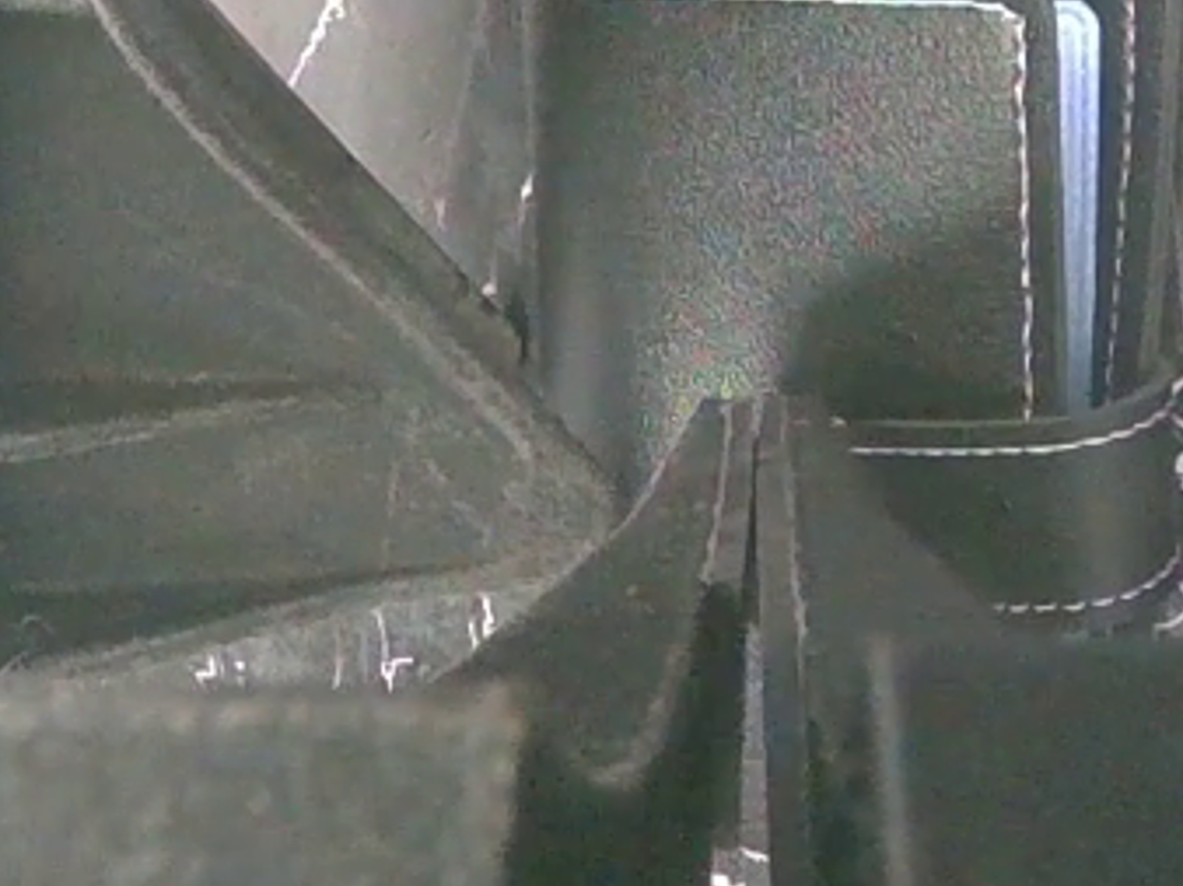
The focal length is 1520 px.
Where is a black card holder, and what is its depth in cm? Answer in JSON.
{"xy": [803, 173], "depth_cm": 15.1}
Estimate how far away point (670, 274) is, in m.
0.163
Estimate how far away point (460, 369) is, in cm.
15.6
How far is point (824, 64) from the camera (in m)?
0.147
